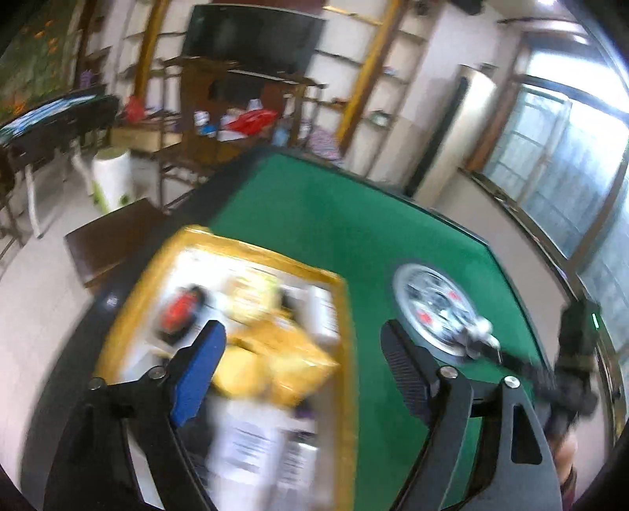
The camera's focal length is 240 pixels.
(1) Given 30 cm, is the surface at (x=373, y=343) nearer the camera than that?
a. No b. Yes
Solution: b. Yes
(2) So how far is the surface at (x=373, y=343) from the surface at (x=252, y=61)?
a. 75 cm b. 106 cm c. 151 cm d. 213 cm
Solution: d. 213 cm
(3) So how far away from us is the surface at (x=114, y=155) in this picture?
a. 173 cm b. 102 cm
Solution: b. 102 cm
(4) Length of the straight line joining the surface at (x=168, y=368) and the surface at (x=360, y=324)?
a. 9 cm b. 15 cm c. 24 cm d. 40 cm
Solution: c. 24 cm
